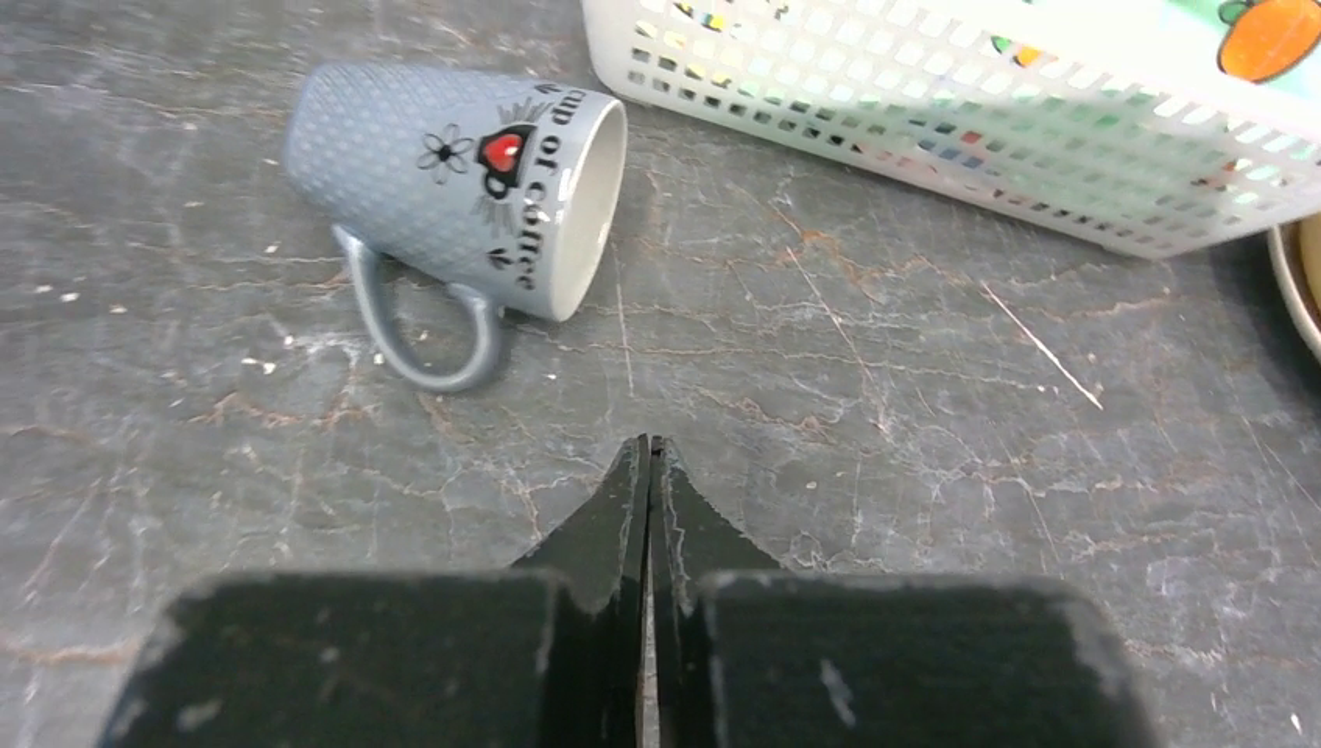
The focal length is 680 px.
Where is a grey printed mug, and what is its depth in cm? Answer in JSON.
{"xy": [455, 164], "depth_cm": 17.7}
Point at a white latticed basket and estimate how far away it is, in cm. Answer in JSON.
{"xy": [1108, 141], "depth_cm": 23.5}
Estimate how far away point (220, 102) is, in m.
0.24
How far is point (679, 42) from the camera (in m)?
0.23
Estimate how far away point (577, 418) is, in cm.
21.9
